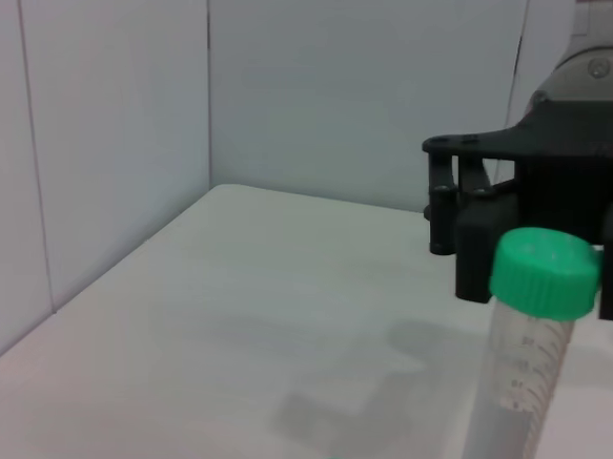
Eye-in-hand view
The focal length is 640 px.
[INFO] the surface at (340, 441) depth (from camera) (centimetres): 44
[INFO] far object the surface at (148, 290) vs the surface at (31, 369): surface at (148, 290)
[INFO] distance camera to the surface at (475, 27) (centimetres): 76
[INFO] depth at the surface at (114, 268) (centimetres): 64
[INFO] d(the surface at (475, 27), the surface at (31, 369)) (centimetres): 59
[INFO] line length the surface at (148, 290) to the surface at (23, 401) (centimetres): 17
[INFO] point-to-point distance the surface at (114, 268)–the surface at (340, 441) (centimetres): 31
